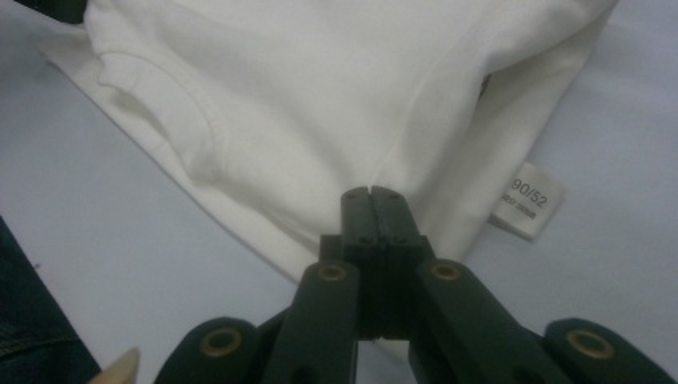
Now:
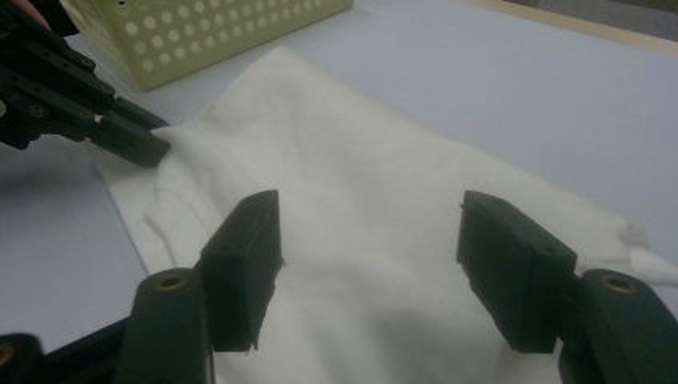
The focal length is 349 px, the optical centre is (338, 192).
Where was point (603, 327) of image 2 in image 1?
on the gripper
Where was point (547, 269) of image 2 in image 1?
on the gripper
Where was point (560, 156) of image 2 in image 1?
out of view
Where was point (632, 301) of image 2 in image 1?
on the gripper
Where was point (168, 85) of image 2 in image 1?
out of view
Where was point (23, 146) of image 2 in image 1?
moved
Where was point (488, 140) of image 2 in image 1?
out of view
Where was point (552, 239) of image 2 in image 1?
on the gripper
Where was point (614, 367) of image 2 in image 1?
on the gripper
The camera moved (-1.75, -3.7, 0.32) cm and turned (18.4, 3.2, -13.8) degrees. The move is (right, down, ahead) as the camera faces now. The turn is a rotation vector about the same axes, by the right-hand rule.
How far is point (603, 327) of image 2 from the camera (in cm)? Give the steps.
In image 1: it moves with the camera, so can't triangulate
Estimated depth ≈ 5.5 cm
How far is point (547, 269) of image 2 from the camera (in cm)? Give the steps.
In image 1: it moves with the camera, so can't triangulate
Estimated depth ≈ 6.8 cm
